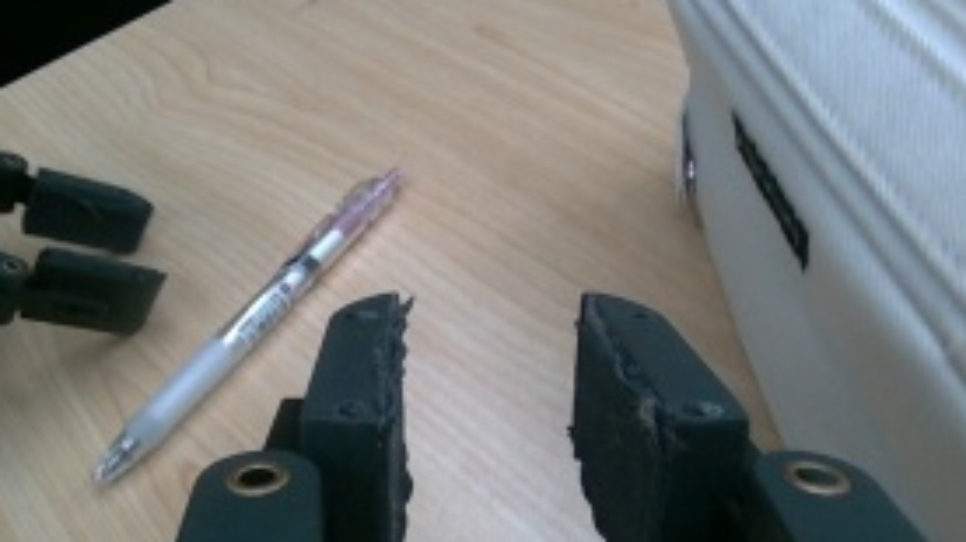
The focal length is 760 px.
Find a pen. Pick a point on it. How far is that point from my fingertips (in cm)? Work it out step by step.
Where the fingertips would meet: at (488, 355), depth ≈ 11.2 cm
Pen: at (365, 201), depth ≈ 27.2 cm
Forward = object depth - fingertip depth = 27.2 - 11.2 = 16.0 cm
Right of the fingertips ≈ -3.1 cm
Down from the fingertips ≈ -4.6 cm
Distance = √(forward² + right² + down²) = √(16.0² + (-3.1)² + (-4.6)²) = 16.9 cm
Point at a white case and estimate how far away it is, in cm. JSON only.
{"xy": [929, 159], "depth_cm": 11.5}
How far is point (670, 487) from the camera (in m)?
0.08
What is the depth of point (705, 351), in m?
0.22
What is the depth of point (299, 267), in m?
0.25
